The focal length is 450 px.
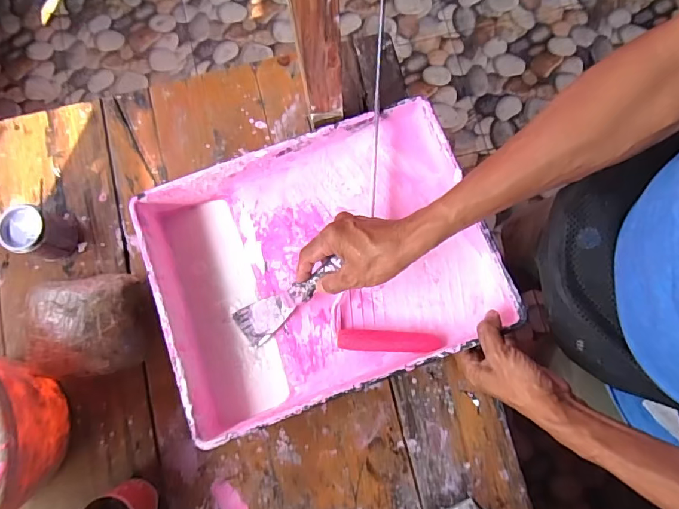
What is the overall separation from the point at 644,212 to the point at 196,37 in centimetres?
148.5

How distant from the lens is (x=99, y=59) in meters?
1.46

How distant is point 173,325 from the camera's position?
18.80 inches

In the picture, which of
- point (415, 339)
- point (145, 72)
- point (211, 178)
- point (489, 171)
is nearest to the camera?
point (489, 171)

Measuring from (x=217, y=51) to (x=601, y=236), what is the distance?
137.8 cm

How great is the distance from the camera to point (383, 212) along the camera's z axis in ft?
1.69

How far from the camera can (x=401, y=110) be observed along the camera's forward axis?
520mm

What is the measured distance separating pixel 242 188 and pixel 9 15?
1563mm

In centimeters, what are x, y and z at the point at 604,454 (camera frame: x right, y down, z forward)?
(20.7, 15.6, 35.2)

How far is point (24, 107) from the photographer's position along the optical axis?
4.650ft

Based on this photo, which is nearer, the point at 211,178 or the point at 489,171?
the point at 489,171

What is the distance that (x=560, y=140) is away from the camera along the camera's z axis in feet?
1.13

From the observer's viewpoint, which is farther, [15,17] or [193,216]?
[15,17]

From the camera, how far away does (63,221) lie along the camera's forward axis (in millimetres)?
572

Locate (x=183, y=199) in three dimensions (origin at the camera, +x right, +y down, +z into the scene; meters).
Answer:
(-0.183, -0.065, 0.529)

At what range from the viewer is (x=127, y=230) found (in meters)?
0.57

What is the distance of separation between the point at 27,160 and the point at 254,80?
0.32 metres

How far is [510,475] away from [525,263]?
1.024 feet

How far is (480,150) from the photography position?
1.37 m

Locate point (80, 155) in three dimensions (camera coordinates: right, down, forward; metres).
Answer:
(-0.340, -0.130, 0.594)

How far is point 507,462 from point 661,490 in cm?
20.2

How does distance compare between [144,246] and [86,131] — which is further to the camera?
[86,131]

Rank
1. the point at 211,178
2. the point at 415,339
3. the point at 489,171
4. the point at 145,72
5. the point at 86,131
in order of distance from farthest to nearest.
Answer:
the point at 145,72 → the point at 86,131 → the point at 211,178 → the point at 415,339 → the point at 489,171
